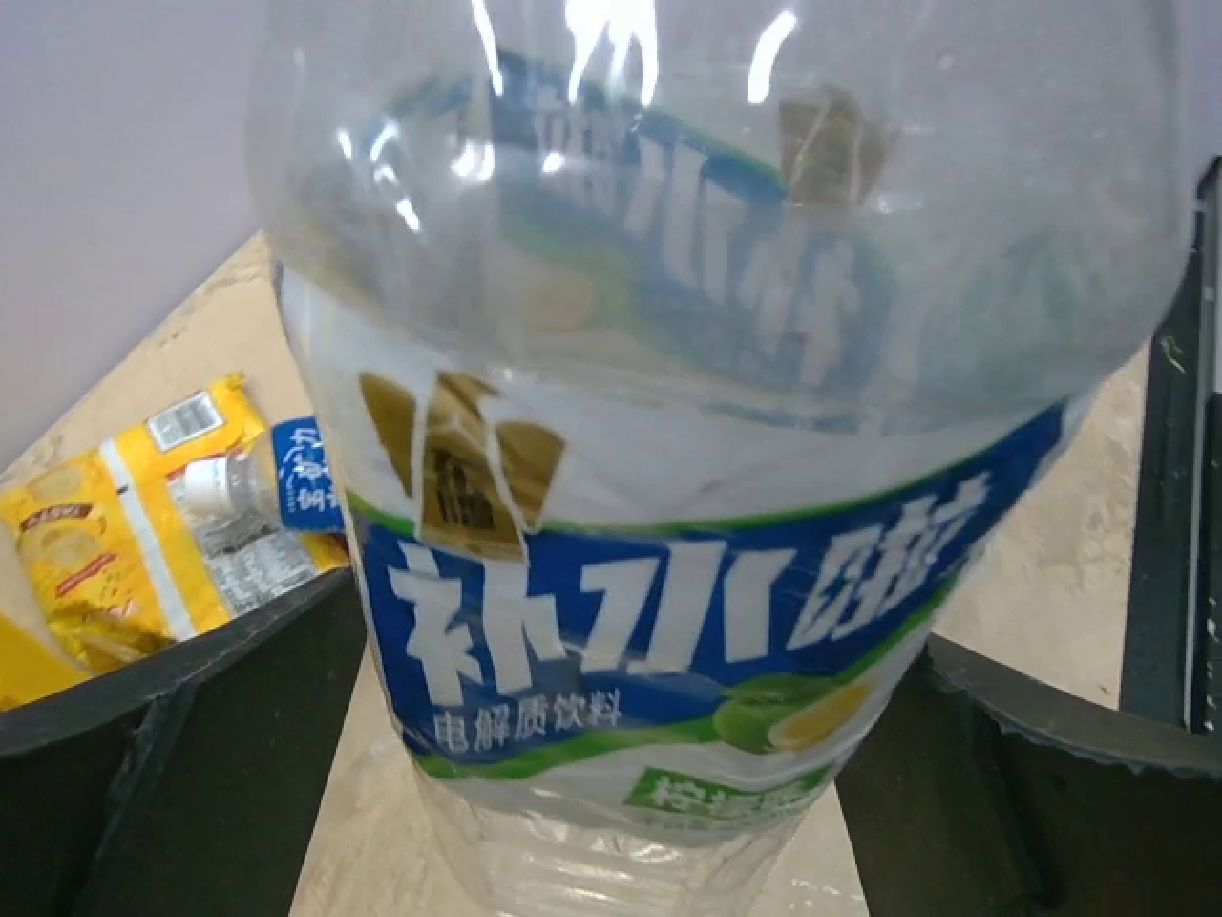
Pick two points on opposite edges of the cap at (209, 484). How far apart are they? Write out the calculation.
Actual size: about 3.0 cm
Edges: (209, 459), (209, 514)
Apparent size = 514 - 459 = 55 px
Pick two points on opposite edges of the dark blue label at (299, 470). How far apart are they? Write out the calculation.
Actual size: about 5.9 cm
Edges: (288, 423), (315, 529)
Apparent size = sqrt((315 - 288)^2 + (529 - 423)^2) = 109 px
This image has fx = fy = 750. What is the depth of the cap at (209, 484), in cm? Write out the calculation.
Distance = focal length * actual size / apparent size = 750 * 3.0 / 55 = 40.9 cm
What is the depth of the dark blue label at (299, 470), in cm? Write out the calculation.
Distance = focal length * actual size / apparent size = 750 * 5.9 / 109 = 40.6 cm
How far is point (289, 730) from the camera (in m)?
0.11
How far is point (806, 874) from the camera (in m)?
0.35
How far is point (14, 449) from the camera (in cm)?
52.0
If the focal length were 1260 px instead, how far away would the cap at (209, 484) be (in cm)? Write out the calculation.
Distance = focal length * actual size / apparent size = 1260 * 3.0 / 55 = 68.7 cm
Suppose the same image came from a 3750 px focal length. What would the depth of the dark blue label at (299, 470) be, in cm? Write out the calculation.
Distance = focal length * actual size / apparent size = 3750 * 5.9 / 109 = 203.0 cm
